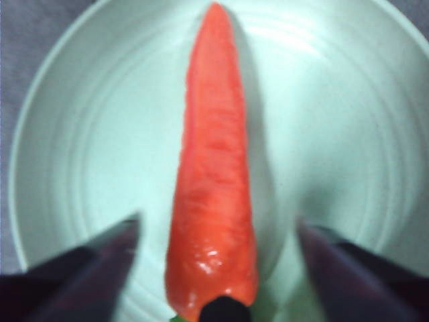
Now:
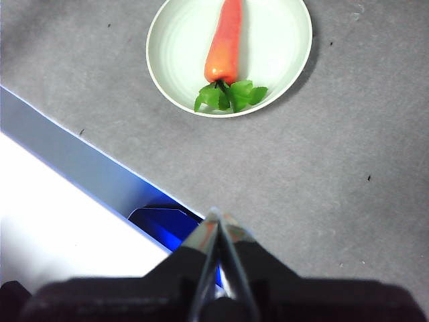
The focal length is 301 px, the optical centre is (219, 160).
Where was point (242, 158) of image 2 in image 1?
out of view
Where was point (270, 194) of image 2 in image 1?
out of view
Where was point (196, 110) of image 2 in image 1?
out of view
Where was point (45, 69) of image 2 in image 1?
out of view
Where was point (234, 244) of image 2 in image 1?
on the gripper
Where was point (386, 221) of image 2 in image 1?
out of view
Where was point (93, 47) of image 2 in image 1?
out of view
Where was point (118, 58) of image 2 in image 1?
out of view
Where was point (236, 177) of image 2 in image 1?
out of view
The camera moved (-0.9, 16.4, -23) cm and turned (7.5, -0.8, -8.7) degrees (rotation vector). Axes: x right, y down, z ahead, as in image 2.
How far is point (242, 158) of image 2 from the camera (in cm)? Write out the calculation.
In image 1: out of view, so can't triangulate
Depth by eye: about 34.6 cm
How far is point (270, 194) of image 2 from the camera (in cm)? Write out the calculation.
In image 1: out of view, so can't triangulate
Depth by eye: about 33.1 cm
